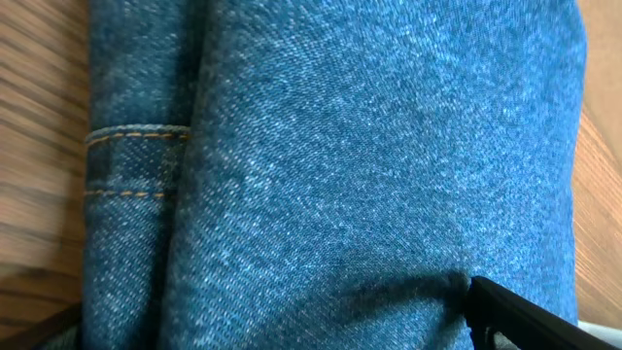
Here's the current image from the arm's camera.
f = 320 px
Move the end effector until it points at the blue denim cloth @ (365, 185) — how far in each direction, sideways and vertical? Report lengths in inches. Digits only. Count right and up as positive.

[0.6, 1.3]

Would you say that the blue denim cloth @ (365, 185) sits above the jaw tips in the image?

yes

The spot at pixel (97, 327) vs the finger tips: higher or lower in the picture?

lower

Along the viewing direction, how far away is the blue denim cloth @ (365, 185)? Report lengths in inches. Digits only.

3.3

